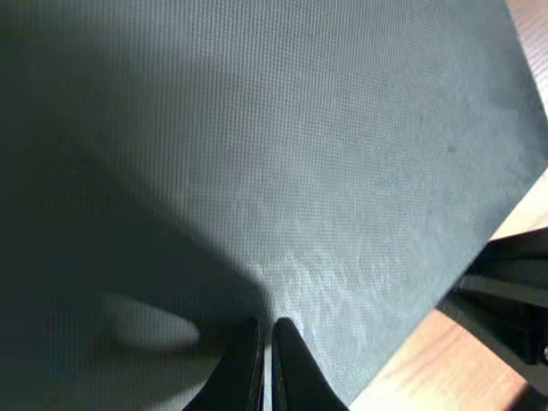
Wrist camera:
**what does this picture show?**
it shows a close view of a dark grey textured surface with black gripper tips at the bottom and a pale wood-look surface off to the right.

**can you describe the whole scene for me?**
a dark grey, finely textured sheet or panel fills most of the view, with a shadow falling across its left side. two black gripper fingertips poke in at the bottom, and a light wood-look surface shows on the right with a black object at the edge.

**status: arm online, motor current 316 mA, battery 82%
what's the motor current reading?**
316 mA

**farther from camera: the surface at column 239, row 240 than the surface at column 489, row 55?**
No.

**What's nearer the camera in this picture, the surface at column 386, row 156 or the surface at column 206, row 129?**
The surface at column 206, row 129.

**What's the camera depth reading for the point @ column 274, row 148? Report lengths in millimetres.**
94 mm.

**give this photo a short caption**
gripper over a dark textured surface

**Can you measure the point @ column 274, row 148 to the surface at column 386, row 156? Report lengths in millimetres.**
38 mm.

